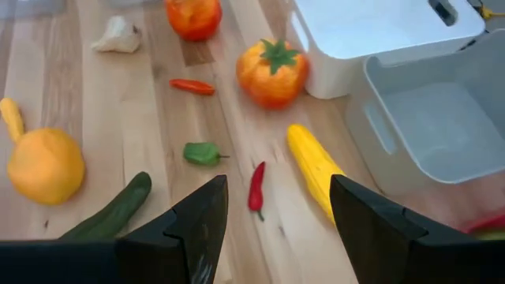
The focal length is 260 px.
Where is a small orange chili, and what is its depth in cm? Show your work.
Position in the image: (193, 86)
Edge pixels: (171, 80), (214, 91)
Size in pixels = √((214 − 171)² + (91 − 80)²) = 44 px
True size ≈ 5.8 cm
Distance from the camera = focal length × true size ÷ size in pixels = 260 × 5.8 ÷ 44 = 34.3 cm
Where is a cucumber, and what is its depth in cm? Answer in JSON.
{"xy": [100, 227], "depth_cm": 22.3}
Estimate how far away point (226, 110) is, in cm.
31.5
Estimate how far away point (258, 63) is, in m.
0.271
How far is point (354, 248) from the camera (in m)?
0.085
